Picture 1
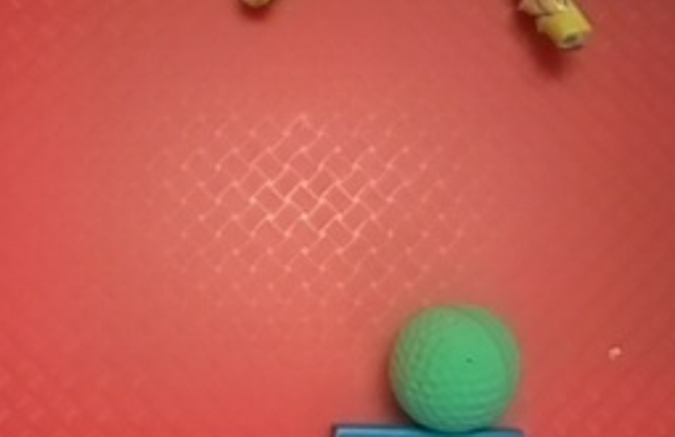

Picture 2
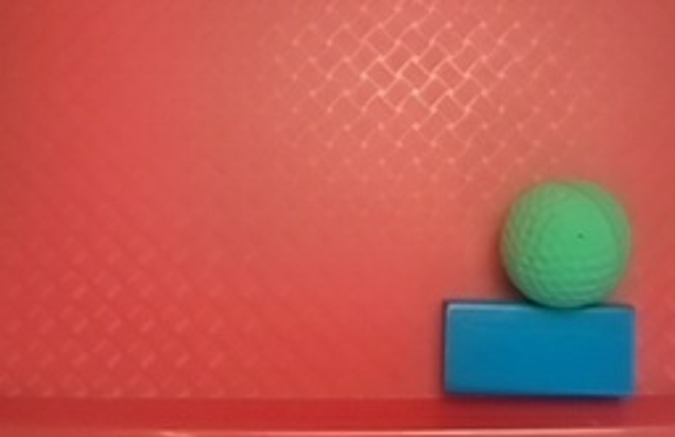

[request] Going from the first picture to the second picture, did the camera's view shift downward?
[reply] yes
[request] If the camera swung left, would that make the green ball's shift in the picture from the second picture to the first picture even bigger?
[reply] no
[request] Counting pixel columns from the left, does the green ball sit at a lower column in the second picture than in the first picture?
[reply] no
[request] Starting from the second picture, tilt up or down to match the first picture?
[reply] up
